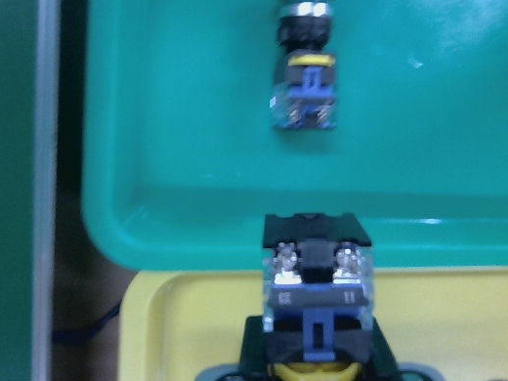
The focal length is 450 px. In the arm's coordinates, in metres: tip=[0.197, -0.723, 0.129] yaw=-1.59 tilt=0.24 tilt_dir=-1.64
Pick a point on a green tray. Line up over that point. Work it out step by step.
Green tray: at (454, 153)
Spot straight below the gripper: (311, 347)
Gap right in the picture ≈ 0.140 m
Gap up in the picture ≈ 0.060 m
Picture right, in the arm's axes = (cos(yaw), sin(yaw)) = (cos(-1.59), sin(-1.59)) = (-0.019, -1.000)
Picture up, in the arm's axes = (-sin(yaw), cos(yaw)) = (1.000, -0.019)
Move = gap right · picture right + gap up · picture up = 0.140 · (-0.019, -1.000) + 0.060 · (1.000, -0.019) = (0.057, -0.141) m
Goal = tip + move = (0.197, -0.723) + (0.057, -0.141) = (0.254, -0.864) m
Distance to move = √(0.057² + (-0.141)²) = 0.152 m
Lined up before the move (within 0.02 m)? 0.152 ≥ 0.02, so no
